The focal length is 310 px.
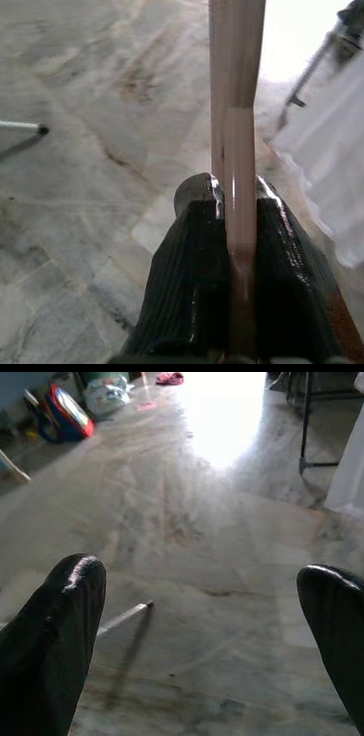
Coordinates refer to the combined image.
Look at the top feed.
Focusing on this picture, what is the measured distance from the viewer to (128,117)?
3.158 ft

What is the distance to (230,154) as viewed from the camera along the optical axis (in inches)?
2.42

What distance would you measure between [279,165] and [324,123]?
22.3cm

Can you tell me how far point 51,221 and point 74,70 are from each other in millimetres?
521

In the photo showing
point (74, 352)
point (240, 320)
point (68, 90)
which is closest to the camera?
point (240, 320)

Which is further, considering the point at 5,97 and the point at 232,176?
the point at 5,97

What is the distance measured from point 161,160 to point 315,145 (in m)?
0.437

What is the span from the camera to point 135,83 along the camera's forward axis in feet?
3.435

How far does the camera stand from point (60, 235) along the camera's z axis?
0.768 m

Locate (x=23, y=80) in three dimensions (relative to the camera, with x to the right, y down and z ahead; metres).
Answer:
(-0.480, -0.307, 0.960)

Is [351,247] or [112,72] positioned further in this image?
[112,72]

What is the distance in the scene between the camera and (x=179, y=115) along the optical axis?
3.313 feet

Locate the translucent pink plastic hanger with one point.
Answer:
(237, 84)

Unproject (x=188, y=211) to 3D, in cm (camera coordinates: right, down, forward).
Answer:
(0.1, 0.7, 6.7)

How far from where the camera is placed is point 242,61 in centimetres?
5.9

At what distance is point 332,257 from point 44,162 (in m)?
0.840

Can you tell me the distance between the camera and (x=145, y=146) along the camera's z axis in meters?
0.921

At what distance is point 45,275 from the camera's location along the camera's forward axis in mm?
712
